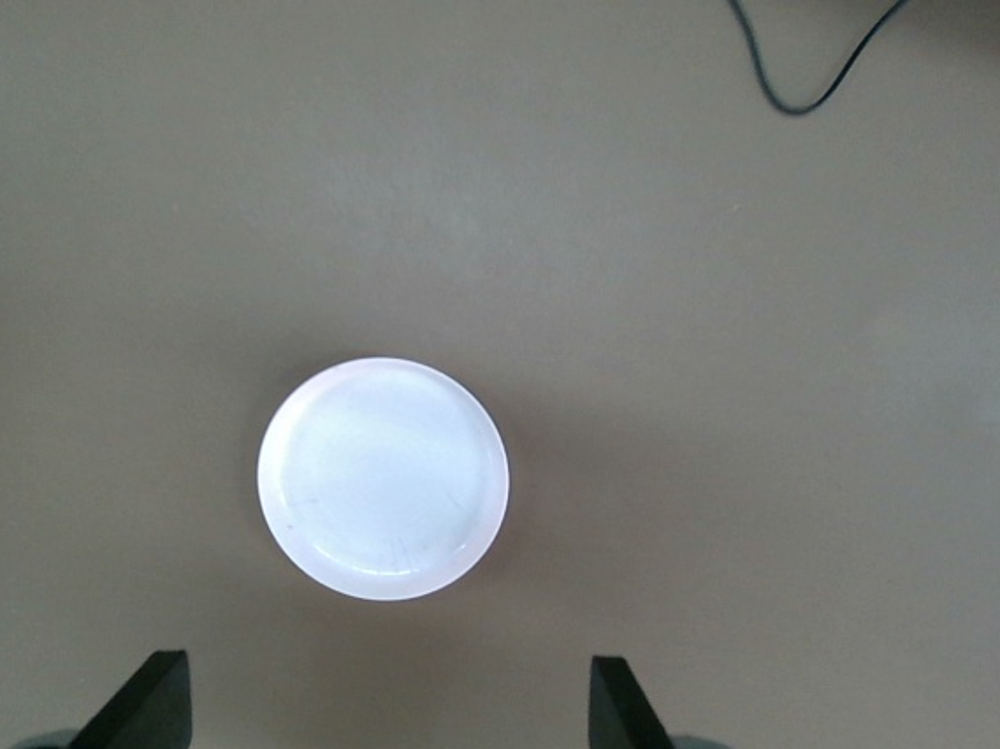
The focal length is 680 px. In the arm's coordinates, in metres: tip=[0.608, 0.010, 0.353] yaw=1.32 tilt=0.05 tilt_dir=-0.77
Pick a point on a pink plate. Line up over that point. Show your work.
Pink plate: at (384, 477)
Going straight down, the gripper lands at: (434, 430)
Error right in the image ~ -0.038 m
Error up in the image ~ -0.036 m
Image right, in the arm's axes = (cos(yaw), sin(yaw)) = (cos(1.32), sin(1.32)) = (0.248, 0.969)
Image up, in the arm's axes = (-sin(yaw), cos(yaw)) = (-0.969, 0.248)
Move = error right * image right + error up * image up = -0.038 * (0.248, 0.969) + (-0.036) * (-0.969, 0.248) = (0.025, -0.046) m
Goal = tip + move = (0.608, 0.010) + (0.025, -0.046) = (0.633, -0.036) m
Distance to move = sqrt(0.025**2 + (-0.046)**2) = 0.052 m
Lined up already (within 0.02 m)? 0.052 >= 0.02, so no
